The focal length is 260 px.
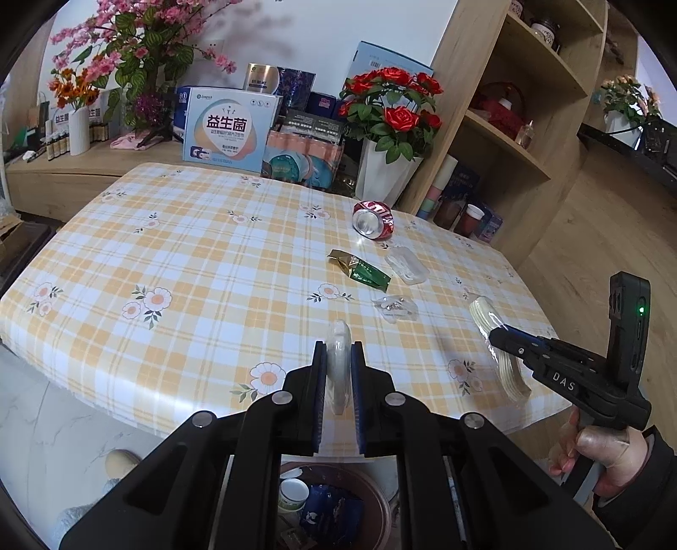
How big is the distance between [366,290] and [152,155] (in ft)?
2.67

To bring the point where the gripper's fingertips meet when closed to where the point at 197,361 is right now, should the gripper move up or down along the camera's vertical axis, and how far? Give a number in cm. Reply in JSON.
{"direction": "down", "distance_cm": 5.0}

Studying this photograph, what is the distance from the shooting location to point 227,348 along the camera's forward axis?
0.26 meters

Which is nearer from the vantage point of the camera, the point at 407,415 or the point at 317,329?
the point at 407,415

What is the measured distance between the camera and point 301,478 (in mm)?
494

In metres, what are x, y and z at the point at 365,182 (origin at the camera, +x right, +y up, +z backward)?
(0.082, 0.278, -0.693)

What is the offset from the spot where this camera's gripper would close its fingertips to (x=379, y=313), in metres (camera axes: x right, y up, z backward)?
(0.064, -0.013, -0.249)

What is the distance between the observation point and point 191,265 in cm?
32.8

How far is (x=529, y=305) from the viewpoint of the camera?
0.59 m

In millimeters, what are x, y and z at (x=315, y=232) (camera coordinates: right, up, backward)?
(-40, 92, -487)

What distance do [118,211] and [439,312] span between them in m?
0.63

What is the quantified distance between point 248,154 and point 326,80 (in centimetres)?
42.3

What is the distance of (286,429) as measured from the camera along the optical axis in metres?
0.07

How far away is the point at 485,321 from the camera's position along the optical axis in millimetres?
223

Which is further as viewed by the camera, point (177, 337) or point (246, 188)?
point (246, 188)

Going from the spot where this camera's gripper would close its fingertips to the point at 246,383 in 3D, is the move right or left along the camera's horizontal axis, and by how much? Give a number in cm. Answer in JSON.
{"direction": "left", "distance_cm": 9.2}

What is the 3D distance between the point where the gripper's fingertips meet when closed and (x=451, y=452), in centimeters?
8.1

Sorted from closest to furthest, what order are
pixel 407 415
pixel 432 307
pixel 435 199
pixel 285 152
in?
pixel 407 415 < pixel 432 307 < pixel 285 152 < pixel 435 199

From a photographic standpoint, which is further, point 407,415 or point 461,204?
point 461,204

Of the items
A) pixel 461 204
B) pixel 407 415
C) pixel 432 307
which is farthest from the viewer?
pixel 461 204

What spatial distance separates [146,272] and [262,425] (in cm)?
33.7

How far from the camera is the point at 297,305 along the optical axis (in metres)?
0.34

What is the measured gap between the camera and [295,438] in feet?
0.20

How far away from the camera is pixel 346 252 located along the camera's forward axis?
0.47 meters

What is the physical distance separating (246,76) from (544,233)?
3.792 ft

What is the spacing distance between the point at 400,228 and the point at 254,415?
0.61m

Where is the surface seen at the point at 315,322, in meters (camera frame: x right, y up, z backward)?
(-0.028, -0.053, -0.331)
